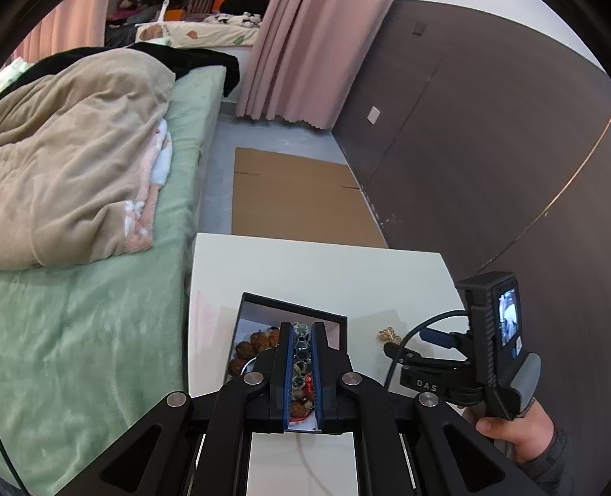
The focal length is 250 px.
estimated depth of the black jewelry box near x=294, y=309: 9 inches
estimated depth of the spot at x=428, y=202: 35 inches
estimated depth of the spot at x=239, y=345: 9 inches
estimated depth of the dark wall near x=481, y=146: 25 inches
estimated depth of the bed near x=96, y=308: 8 inches
